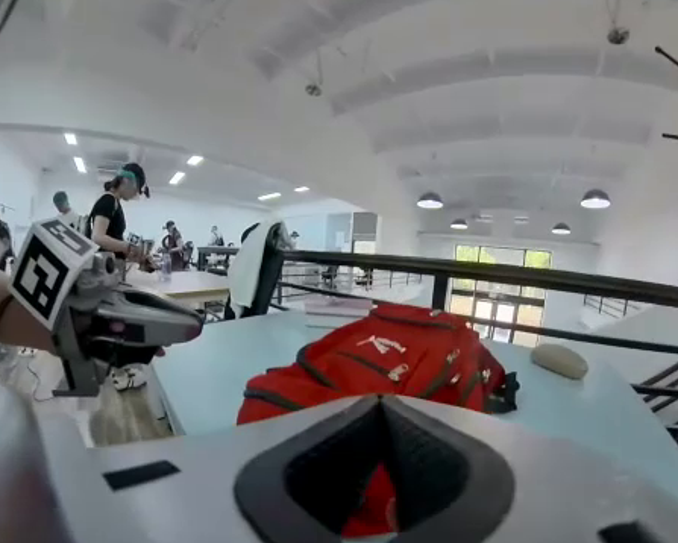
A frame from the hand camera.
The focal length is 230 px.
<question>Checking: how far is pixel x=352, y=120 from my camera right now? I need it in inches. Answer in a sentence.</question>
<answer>Measured from the camera, pixel x=352, y=120 is 228 in away.</answer>
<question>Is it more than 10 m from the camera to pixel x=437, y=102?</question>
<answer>No.</answer>
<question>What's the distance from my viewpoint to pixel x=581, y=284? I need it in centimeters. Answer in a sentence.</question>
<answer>In this image, the depth of pixel x=581, y=284 is roughly 68 cm.</answer>
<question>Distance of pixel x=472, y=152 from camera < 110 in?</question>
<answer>No.</answer>
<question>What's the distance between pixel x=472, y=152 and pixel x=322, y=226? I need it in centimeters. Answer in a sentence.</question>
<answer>Measured point to point, pixel x=472, y=152 and pixel x=322, y=226 are 672 cm apart.</answer>
